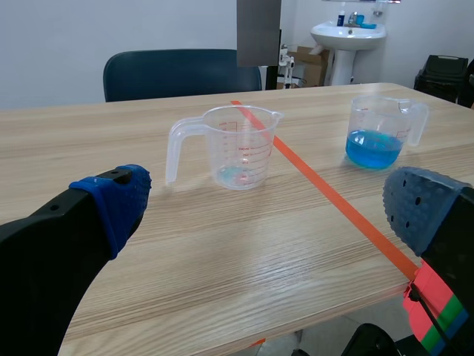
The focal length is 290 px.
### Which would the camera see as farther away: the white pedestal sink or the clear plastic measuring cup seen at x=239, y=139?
white pedestal sink

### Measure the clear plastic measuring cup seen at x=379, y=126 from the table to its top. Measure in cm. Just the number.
8.4

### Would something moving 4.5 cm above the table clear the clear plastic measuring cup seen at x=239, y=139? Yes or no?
no

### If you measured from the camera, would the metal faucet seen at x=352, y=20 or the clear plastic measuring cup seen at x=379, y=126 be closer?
clear plastic measuring cup

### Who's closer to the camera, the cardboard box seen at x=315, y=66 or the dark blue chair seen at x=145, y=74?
dark blue chair

